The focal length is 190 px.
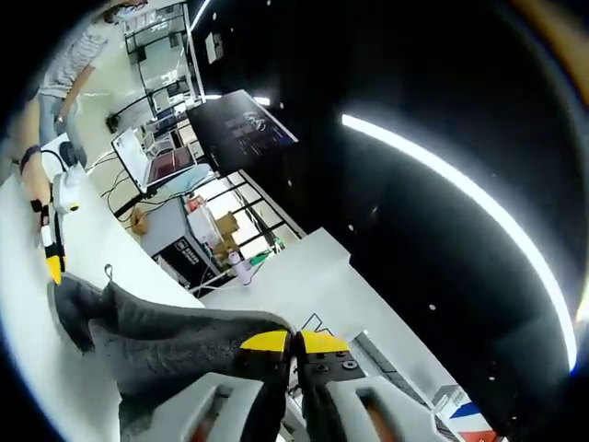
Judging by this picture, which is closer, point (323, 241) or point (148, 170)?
point (148, 170)

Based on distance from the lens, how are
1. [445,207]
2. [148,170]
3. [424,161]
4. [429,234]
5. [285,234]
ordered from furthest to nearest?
[285,234]
[429,234]
[445,207]
[424,161]
[148,170]

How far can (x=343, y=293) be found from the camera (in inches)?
109.36

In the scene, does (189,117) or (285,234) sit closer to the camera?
(189,117)

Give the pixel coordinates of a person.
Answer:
(69, 69)

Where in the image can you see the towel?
[156, 345]

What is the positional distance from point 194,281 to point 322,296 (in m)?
1.931

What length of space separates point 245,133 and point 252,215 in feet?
13.216

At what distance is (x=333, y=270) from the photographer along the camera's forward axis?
2961 millimetres

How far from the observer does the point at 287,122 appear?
9.009 feet

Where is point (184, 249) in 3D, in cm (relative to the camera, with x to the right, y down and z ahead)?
(-138.5, 14.5, 214.1)

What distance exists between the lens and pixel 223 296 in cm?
268.6

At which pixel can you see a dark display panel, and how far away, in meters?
(244, 129), 0.722 meters

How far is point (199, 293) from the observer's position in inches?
106.37

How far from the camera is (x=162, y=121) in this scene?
466.9 centimetres

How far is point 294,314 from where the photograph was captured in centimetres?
260.3

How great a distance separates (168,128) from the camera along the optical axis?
504.6cm

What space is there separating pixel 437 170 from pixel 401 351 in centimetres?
242.6

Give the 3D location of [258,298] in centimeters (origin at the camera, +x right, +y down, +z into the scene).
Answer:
(-54.8, 89.4, 270.5)

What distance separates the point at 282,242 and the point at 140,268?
3579mm
